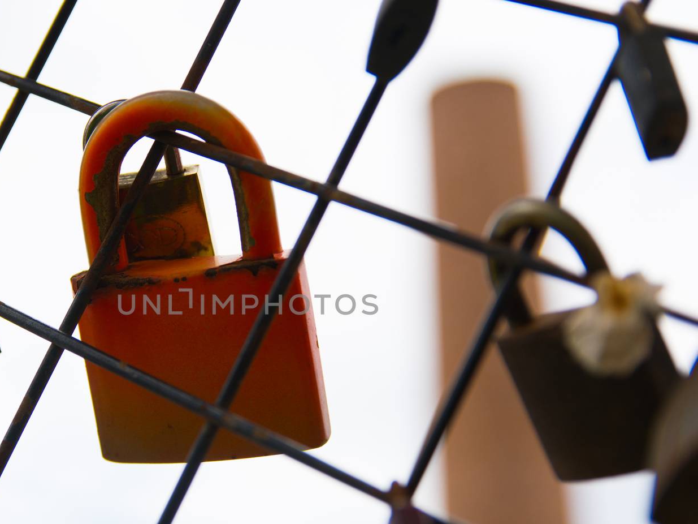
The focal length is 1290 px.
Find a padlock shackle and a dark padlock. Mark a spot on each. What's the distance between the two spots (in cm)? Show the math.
Padlock shackle: at (172, 119), depth ~ 31.3 cm
Dark padlock: at (566, 386), depth ~ 27.3 cm
Offset across the image ~ 10.6 cm
Depth offset = 31.3 - 27.3 = 4.0 cm
Total distance = sqrt(offset across the image**2 + depth offset**2) = sqrt(10.6**2 + 4.0**2) = 11.3 cm
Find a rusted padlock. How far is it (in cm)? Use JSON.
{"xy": [194, 305], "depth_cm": 34.3}
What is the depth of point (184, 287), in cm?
34.2
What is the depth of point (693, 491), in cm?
23.6
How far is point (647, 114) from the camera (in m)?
0.265
